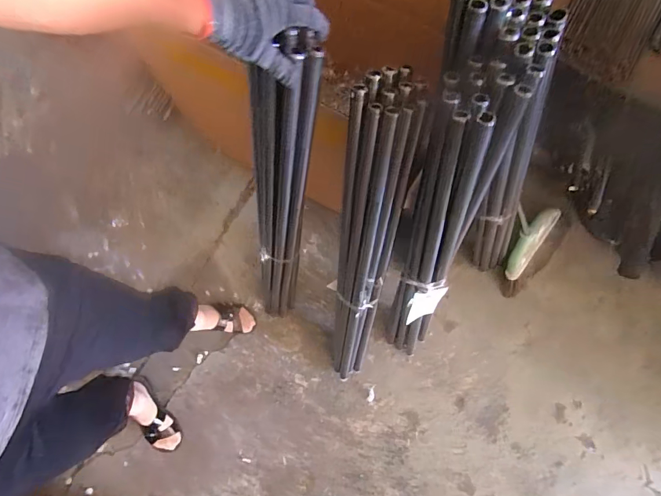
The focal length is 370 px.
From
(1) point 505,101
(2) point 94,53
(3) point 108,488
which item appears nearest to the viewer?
(1) point 505,101

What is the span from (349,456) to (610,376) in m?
0.828

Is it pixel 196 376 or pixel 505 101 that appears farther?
pixel 196 376

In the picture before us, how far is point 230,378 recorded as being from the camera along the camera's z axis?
3.672 feet

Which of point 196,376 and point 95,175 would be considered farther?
point 95,175

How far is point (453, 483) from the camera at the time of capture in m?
1.075

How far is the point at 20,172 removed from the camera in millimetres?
1268

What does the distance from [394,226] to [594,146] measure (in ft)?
2.189

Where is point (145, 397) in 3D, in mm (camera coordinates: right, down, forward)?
(-508, 412, 1027)

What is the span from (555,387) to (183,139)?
4.597 ft

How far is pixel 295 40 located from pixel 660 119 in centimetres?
87.5

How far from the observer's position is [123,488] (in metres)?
1.077

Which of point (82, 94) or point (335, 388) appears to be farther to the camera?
point (82, 94)

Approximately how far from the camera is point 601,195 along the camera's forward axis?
1.019 metres

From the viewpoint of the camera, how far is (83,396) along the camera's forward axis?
767mm

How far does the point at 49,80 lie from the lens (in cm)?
124.0

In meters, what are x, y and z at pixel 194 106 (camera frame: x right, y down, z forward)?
(-0.447, -0.465, 1.230)

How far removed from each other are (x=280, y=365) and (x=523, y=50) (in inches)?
39.25

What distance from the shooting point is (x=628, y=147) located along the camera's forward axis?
0.920 meters

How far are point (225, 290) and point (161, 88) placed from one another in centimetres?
69.1

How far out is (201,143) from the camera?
4.042 feet

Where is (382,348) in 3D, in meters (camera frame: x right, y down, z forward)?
(0.160, 0.309, 1.147)

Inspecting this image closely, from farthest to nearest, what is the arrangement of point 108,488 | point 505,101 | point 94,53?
point 94,53 > point 108,488 > point 505,101
